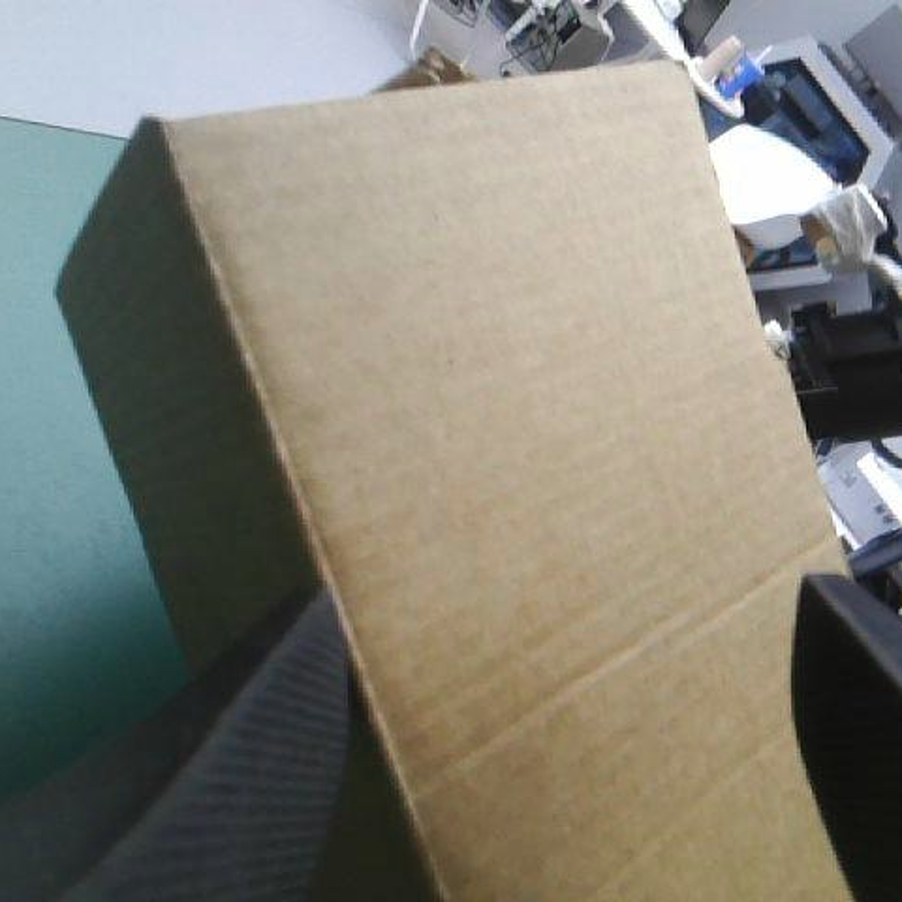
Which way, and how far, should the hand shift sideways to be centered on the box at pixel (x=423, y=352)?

I'd say 2.1 cm to the left.

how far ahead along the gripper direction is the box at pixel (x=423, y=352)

That'd be 2.4 cm.

